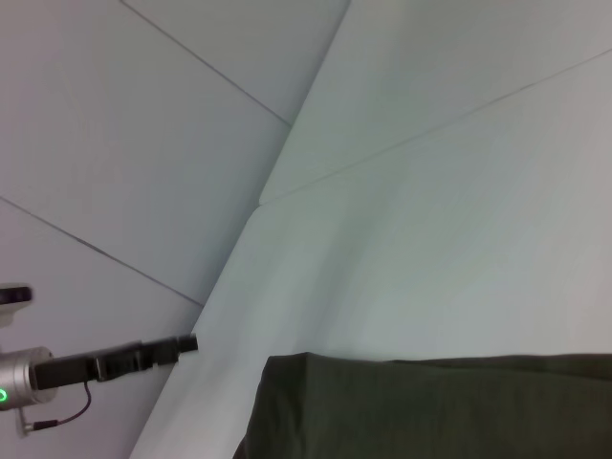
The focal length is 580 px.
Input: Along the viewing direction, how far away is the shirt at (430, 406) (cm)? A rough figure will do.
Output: I'd estimate 42 cm.
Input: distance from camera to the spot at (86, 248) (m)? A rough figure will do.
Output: Roughly 0.97 m.
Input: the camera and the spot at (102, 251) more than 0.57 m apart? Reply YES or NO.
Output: YES
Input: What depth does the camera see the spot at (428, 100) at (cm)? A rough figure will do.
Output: Close to 71 cm.
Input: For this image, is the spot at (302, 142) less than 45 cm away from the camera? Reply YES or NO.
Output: NO
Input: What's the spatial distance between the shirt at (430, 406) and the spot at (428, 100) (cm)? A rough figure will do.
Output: The distance is about 41 cm.
